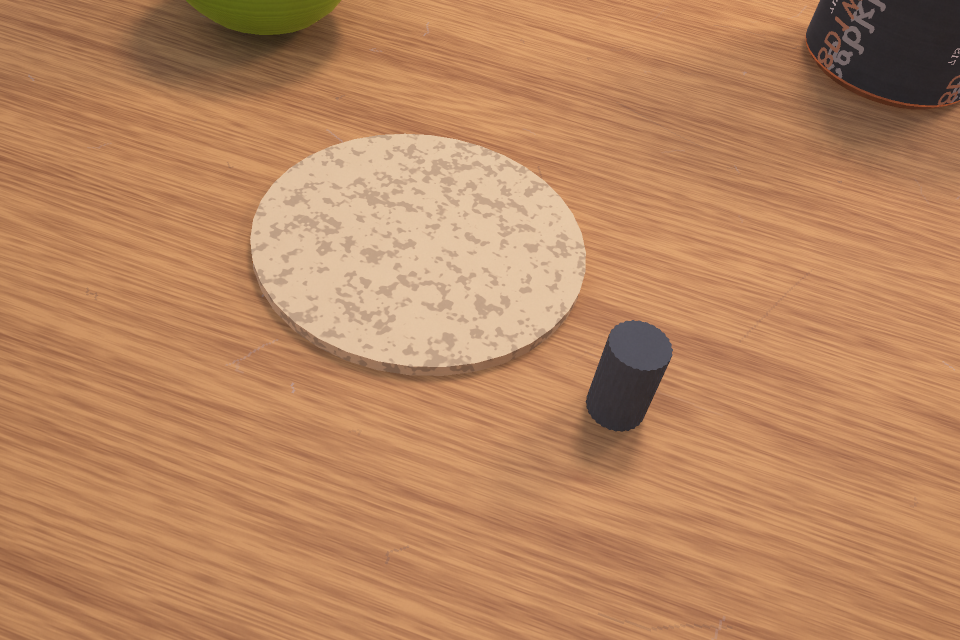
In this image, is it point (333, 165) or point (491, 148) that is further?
point (491, 148)

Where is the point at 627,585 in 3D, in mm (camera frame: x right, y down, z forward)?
(35, 63, 205)

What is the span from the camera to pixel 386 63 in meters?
0.34

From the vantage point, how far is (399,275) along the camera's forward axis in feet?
0.85

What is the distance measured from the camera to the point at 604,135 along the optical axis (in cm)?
32.5

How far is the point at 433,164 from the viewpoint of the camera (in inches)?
11.60

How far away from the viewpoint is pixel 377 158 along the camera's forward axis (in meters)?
0.29

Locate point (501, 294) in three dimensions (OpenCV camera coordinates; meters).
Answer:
(0.006, -0.008, 0.258)

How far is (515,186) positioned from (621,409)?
0.10 metres

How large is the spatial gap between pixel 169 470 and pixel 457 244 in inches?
4.30

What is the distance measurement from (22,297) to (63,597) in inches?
3.66

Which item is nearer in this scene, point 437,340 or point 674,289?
point 437,340

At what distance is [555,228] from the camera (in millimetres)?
281

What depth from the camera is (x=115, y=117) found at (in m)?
0.30

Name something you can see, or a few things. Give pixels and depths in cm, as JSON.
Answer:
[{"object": "cap", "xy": [628, 375], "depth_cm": 21.7}]

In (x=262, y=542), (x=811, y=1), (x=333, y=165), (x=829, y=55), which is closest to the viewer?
(x=262, y=542)

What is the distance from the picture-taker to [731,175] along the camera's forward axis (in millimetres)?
318

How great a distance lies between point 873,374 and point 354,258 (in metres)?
0.16
